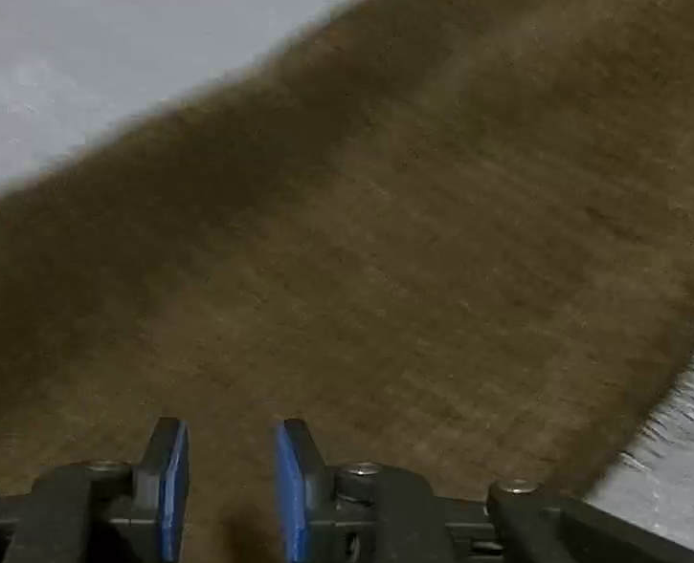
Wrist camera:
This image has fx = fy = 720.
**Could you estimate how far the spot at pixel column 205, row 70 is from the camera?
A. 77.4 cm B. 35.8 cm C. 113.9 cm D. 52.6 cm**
B

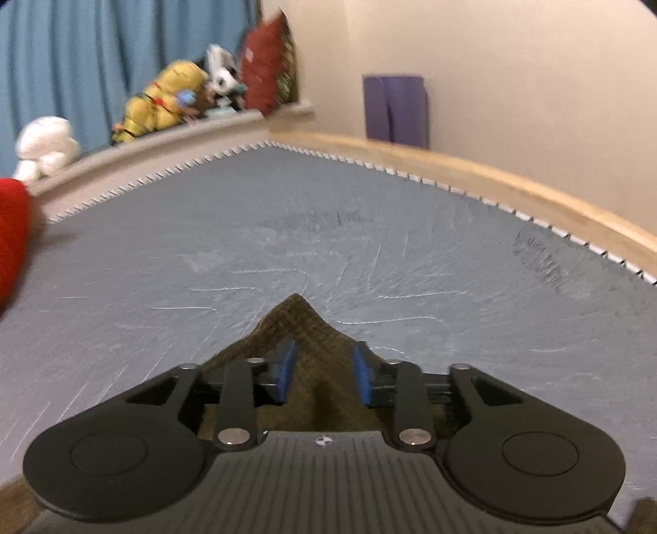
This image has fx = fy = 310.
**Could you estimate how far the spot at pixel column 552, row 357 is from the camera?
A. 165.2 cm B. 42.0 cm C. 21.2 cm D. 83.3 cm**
C

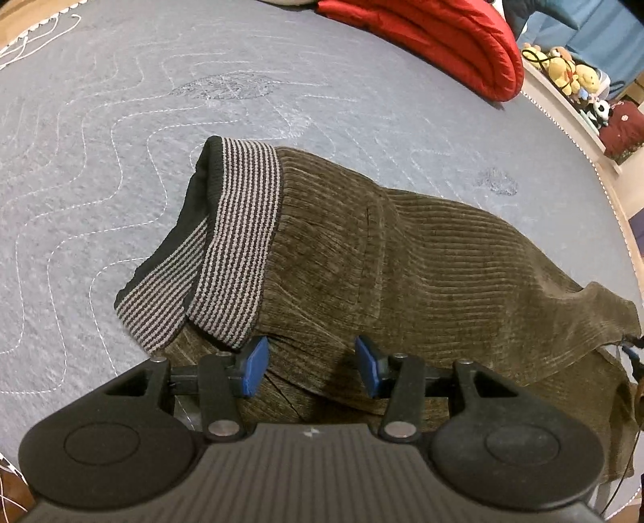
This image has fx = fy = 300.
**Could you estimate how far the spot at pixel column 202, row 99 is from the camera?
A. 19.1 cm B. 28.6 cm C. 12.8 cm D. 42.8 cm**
B

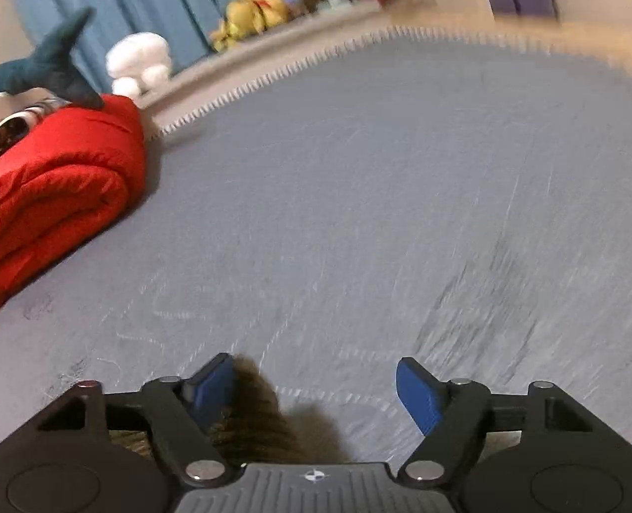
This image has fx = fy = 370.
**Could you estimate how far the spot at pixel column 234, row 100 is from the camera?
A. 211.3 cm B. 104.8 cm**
B

